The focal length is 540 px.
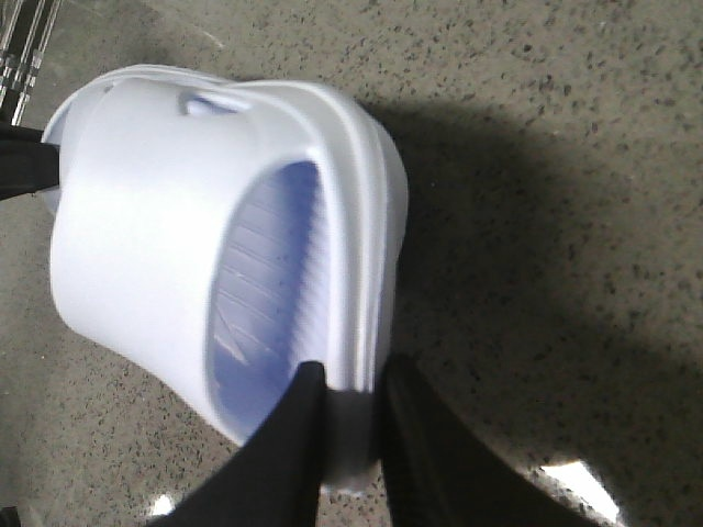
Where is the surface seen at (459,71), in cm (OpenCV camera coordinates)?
(3.9, -6.8, 20.4)

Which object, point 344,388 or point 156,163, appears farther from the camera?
point 156,163

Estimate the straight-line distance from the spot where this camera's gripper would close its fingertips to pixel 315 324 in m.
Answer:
0.03

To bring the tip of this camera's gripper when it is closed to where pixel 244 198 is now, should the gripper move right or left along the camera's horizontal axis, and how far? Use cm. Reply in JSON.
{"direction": "left", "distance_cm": 2.8}

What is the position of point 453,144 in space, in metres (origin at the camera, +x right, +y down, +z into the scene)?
(0.036, -0.040, 0.199)

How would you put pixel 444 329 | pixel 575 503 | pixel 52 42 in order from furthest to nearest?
pixel 52 42, pixel 444 329, pixel 575 503

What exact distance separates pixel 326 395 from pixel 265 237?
6.5 centimetres

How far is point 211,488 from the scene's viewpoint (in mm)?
70

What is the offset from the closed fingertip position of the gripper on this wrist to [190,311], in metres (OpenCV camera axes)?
(-0.044, -0.016, 0.023)

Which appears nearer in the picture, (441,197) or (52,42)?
(441,197)

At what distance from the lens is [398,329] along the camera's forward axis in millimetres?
197

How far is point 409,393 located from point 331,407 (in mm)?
16

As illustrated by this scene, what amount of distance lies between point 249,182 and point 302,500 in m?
0.08

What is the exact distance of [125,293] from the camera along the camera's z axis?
6.10 inches

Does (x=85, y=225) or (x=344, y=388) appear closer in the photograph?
(x=344, y=388)

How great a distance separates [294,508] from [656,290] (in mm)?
117

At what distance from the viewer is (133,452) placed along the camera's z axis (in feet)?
1.02

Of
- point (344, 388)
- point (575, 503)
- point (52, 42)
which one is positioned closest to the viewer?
point (344, 388)

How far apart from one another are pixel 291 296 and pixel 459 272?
0.206ft

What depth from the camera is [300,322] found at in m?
0.15

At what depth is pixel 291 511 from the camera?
0.211 ft

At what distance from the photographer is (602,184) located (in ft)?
0.52

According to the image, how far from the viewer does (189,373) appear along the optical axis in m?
0.14

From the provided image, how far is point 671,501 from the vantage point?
0.426 ft

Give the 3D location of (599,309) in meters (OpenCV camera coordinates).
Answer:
(0.068, 0.016, 0.151)

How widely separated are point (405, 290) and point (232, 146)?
3.56 inches

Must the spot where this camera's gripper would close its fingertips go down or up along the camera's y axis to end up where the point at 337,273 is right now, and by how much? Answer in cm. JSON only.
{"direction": "up", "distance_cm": 2.7}
